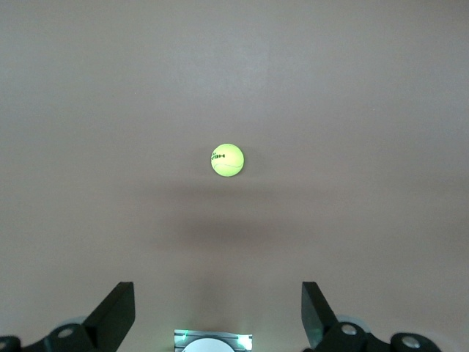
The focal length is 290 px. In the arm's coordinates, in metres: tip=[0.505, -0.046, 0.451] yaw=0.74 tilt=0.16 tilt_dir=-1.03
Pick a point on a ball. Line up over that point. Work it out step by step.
Ball: at (227, 160)
Going straight down, the gripper lands at: (237, 161)
Gap right in the image ≈ -0.020 m
Gap up in the image ≈ 0.003 m
Image right, in the arm's axes = (cos(yaw), sin(yaw)) = (cos(0.74), sin(0.74)) = (0.738, 0.674)
Image up, in the arm's axes = (-sin(yaw), cos(yaw)) = (-0.674, 0.738)
Move = gap right × image right + gap up × image up = -0.020 × (0.738, 0.674) + 0.003 × (-0.674, 0.738) = (-0.017, -0.011) m
Target = tip + move = (0.505, -0.046) + (-0.017, -0.011) = (0.488, -0.057) m
Distance to move = √((-0.017)² + (-0.011)²) = 0.02025 m
Lined up before the move (within 0.02 m)? 0.02025 ≥ 0.02, so no
